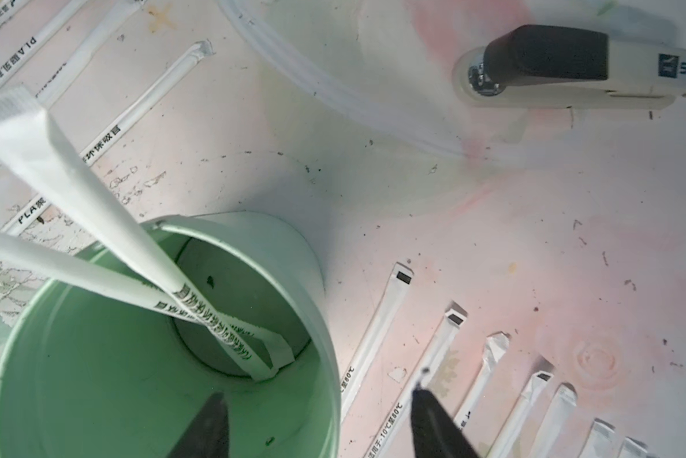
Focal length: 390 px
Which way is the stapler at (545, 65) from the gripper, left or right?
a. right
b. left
a. right
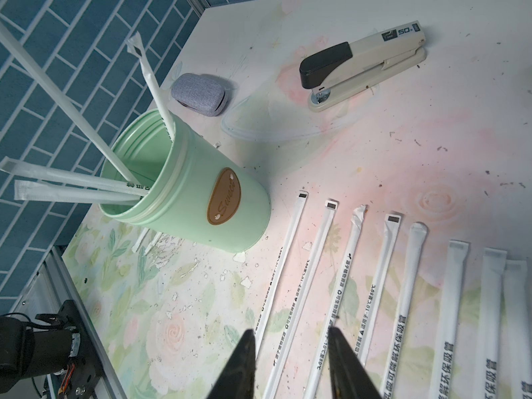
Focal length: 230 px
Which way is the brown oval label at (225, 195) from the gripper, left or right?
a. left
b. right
a. left
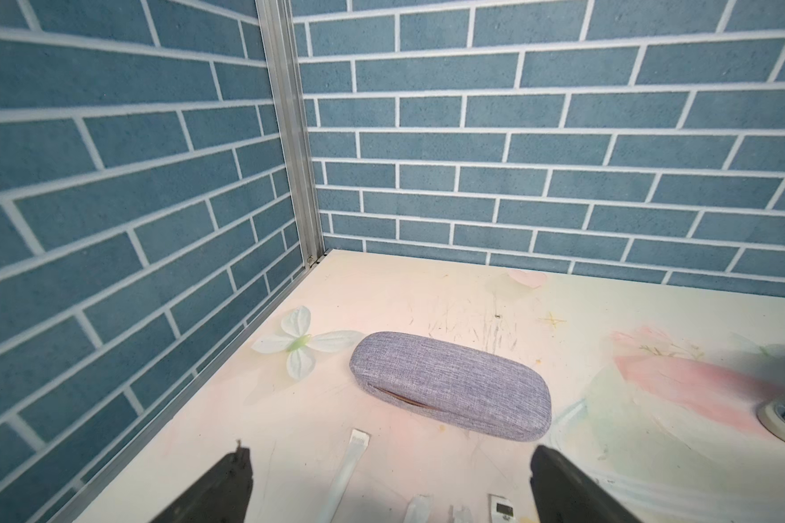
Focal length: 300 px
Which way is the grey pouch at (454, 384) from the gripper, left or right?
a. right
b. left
a. right
